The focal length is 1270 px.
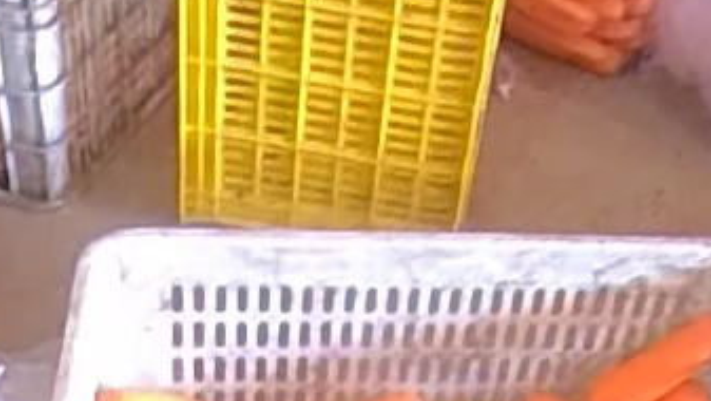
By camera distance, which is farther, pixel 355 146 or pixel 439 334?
pixel 355 146

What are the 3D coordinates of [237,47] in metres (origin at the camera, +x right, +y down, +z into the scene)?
(-0.111, -0.145, 1.201)

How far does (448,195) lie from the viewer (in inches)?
50.32

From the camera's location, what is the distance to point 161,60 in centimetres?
149.4

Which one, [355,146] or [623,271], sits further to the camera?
[355,146]

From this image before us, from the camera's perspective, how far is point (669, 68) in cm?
162.6

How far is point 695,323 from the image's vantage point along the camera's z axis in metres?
0.993

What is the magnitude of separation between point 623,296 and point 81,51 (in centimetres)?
65.4

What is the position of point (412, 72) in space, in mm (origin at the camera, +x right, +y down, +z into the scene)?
(54, -121, 1202)

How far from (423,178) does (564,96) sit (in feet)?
1.361

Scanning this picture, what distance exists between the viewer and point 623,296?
0.981 meters

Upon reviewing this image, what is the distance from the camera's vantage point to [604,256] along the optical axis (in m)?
0.957

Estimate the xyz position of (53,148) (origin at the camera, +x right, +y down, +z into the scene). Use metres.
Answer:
(-0.315, -0.054, 1.331)

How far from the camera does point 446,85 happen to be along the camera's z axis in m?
1.201

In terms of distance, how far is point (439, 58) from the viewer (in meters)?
1.180

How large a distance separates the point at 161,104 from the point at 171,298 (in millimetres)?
603

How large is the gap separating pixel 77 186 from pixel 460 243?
0.564 meters

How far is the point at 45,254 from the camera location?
124.1 centimetres

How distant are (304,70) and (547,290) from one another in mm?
361

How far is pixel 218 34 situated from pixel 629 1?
23.45 inches
